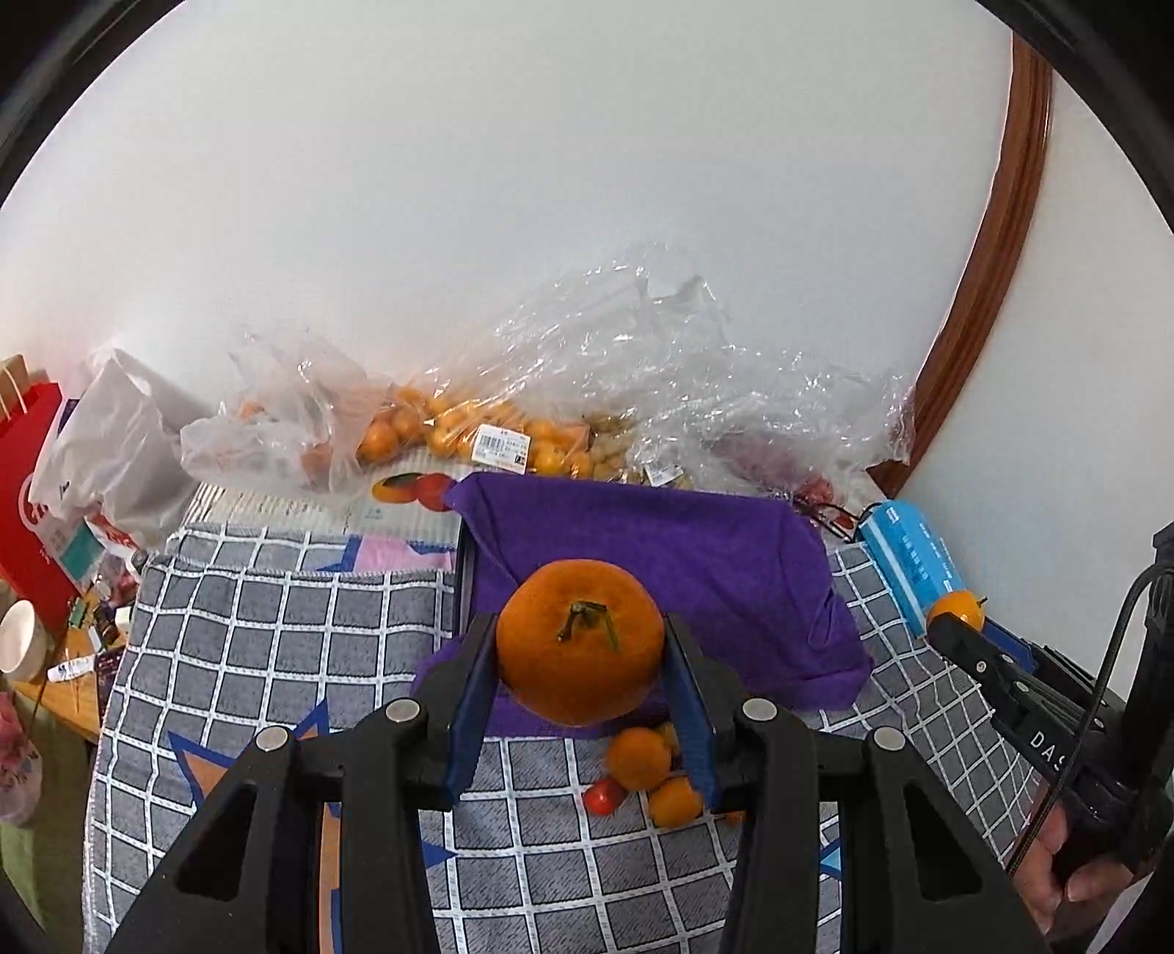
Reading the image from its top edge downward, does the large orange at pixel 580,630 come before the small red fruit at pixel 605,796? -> Yes.
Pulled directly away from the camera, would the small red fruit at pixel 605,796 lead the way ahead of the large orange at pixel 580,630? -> Yes.
